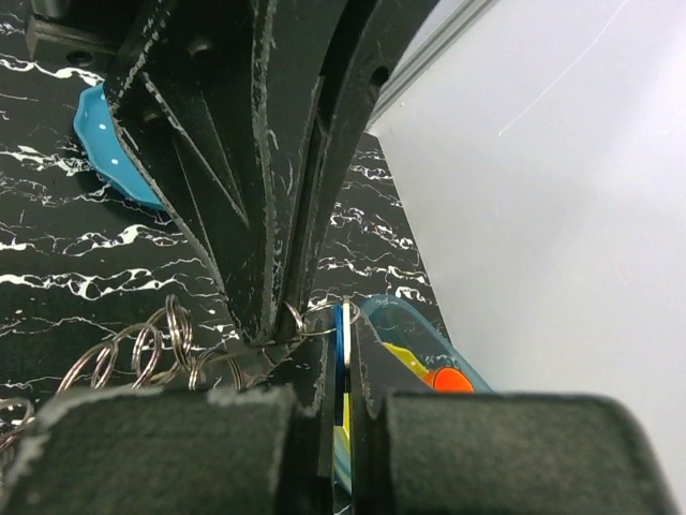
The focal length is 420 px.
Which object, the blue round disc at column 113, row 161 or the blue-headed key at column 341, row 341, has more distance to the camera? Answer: the blue round disc
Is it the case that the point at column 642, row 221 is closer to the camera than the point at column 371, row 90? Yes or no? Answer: no
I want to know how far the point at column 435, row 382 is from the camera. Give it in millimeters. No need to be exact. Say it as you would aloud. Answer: five hundred ten millimetres
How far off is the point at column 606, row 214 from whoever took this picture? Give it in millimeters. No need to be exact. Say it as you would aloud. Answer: five hundred eighty millimetres
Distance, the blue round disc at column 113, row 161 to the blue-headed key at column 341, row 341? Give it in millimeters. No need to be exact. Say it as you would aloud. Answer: four hundred sixty-six millimetres
